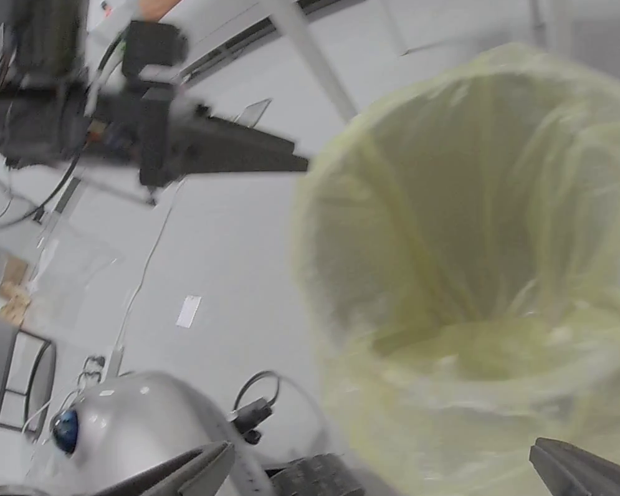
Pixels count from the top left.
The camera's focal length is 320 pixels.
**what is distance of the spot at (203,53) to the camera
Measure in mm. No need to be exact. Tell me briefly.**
Looks like 1589 millimeters.

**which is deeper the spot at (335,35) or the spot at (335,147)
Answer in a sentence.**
The spot at (335,35) is more distant.

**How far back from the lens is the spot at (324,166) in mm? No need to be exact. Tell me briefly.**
Approximately 232 millimeters.

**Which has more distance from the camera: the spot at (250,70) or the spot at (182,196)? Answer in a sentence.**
The spot at (250,70) is the farther one.

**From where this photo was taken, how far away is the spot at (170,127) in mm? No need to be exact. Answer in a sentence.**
I'd estimate 159 millimeters.

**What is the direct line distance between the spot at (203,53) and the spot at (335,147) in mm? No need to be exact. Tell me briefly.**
Roughly 1753 millimeters.

